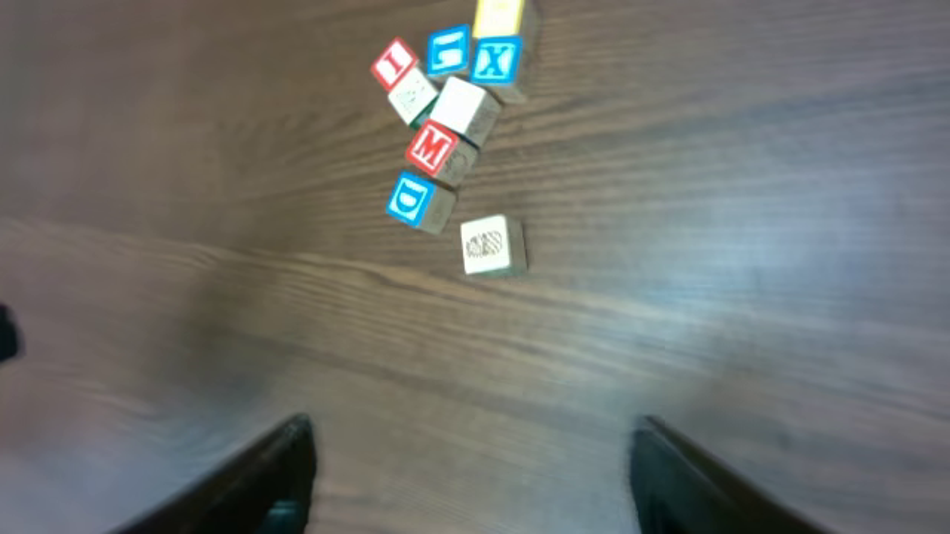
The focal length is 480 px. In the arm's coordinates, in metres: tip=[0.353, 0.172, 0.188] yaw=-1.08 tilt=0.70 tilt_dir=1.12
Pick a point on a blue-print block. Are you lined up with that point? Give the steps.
Blue-print block: at (411, 199)
Going straight down, the gripper lands at: (627, 365)
Error right in the image: about -0.127 m
Error up in the image: about 0.103 m
Image right, in the arm's axes = (cos(yaw), sin(yaw)) = (cos(-1.08), sin(-1.08)) = (0.471, -0.882)
Image up, in the arm's axes = (-sin(yaw), cos(yaw)) = (0.882, 0.471)
Move = error right * image right + error up * image up = -0.127 * (0.471, -0.882) + 0.103 * (0.882, 0.471) = (0.031, 0.161) m
New position = tip + move = (0.353, 0.172) + (0.031, 0.161) = (0.384, 0.333) m
Distance to move = sqrt(0.031^2 + 0.161^2) = 0.164 m
Lined up (within 0.02 m)? 0.164 >= 0.02, so no
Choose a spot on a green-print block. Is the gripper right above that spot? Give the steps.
Green-print block: at (493, 244)
Going straight down, the gripper lands at: (627, 365)
Error right in the image: about -0.069 m
Error up in the image: about 0.070 m
Image right, in the arm's axes = (cos(yaw), sin(yaw)) = (cos(-1.08), sin(-1.08)) = (0.471, -0.882)
Image up, in the arm's axes = (-sin(yaw), cos(yaw)) = (0.882, 0.471)
Move = error right * image right + error up * image up = -0.069 * (0.471, -0.882) + 0.070 * (0.882, 0.471) = (0.029, 0.094) m
New position = tip + move = (0.353, 0.172) + (0.029, 0.094) = (0.382, 0.266) m
Distance to move = sqrt(0.029^2 + 0.094^2) = 0.098 m
Lined up (within 0.02 m)? 0.098 >= 0.02, so no
